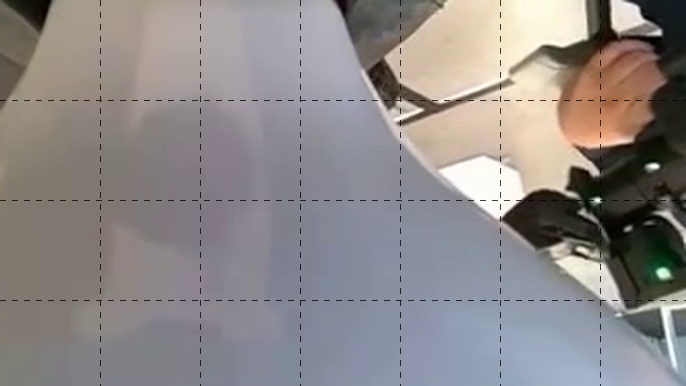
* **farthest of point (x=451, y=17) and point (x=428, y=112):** point (x=428, y=112)
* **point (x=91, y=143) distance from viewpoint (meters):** 0.06
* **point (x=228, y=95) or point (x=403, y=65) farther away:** point (x=403, y=65)
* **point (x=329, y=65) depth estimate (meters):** 0.07
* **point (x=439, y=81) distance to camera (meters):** 2.63
